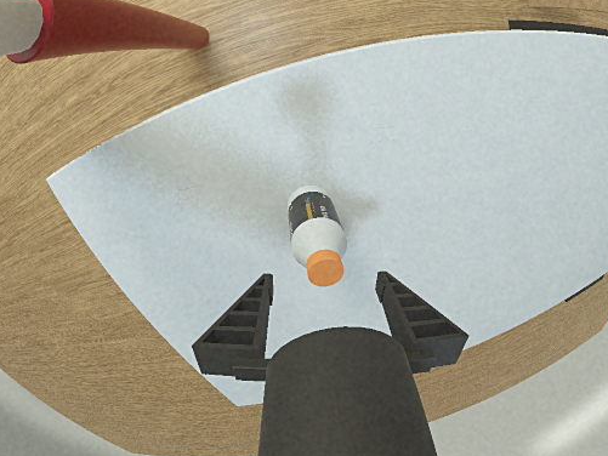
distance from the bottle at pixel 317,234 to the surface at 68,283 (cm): 188.5
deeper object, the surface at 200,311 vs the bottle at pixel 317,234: surface at 200,311
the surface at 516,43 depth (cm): 23.8
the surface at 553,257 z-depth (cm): 45.0
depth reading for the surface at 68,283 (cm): 140.2
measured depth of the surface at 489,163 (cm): 32.4
